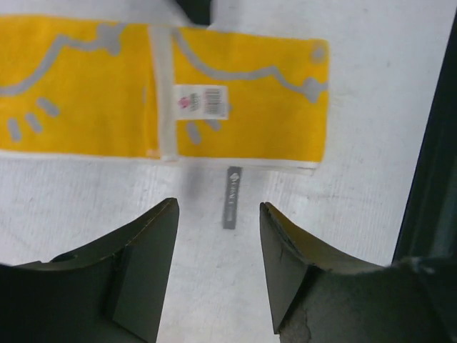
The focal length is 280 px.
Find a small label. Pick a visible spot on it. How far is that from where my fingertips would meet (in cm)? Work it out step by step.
Where the fingertips would meet: at (217, 207), depth ≈ 14.9 cm
Small label: at (197, 101), depth ≈ 26.7 cm
Ahead = object depth - fingertip depth = 26.7 - 14.9 = 11.8 cm
Right of the fingertips ≈ -2.3 cm
Down from the fingertips ≈ -8.6 cm
Total distance = √(ahead² + right² + down²) = √(11.8² + (-2.3)² + (-8.6)²) = 14.8 cm
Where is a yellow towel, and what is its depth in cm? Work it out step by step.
Location: (80, 81)
Edges: (158, 158), (165, 27)
Apparent size = √((165 - 158)² + (158 - 27)²) = 131 px
Physical size ≈ 12.2 cm
Depth = focal length · physical size / apparent size = 280 · 12.2 / 131 = 26.1 cm
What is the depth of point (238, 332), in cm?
29.1
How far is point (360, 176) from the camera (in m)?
0.29
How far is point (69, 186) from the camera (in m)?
0.27
